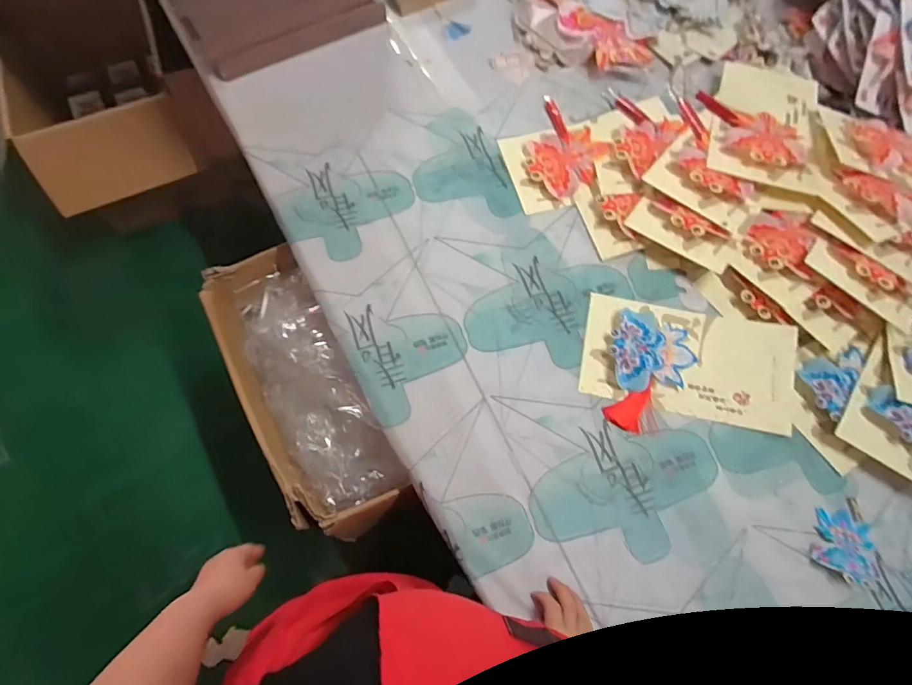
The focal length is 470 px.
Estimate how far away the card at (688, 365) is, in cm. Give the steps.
Endpoints: (582, 347), (794, 381)
Actual size: about 33.3 cm
Apparent size = sqrt((794 - 582)^2 + (381 - 347)^2) = 215 px
Depth = focal length * actual size / apparent size = 470 * 33.3 / 215 = 72.8 cm
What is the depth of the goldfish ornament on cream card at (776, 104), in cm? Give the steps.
Endpoints: (763, 68), (763, 185)
Actual size: about 21.0 cm
Apparent size = 185 - 68 = 117 px
Depth = focal length * actual size / apparent size = 470 * 21.0 / 117 = 84.4 cm
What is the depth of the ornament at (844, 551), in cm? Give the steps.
Endpoints: (846, 508), (846, 580)
Actual size: about 10.0 cm
Apparent size = 580 - 508 = 72 px
Depth = focal length * actual size / apparent size = 470 * 10.0 / 72 = 65.3 cm
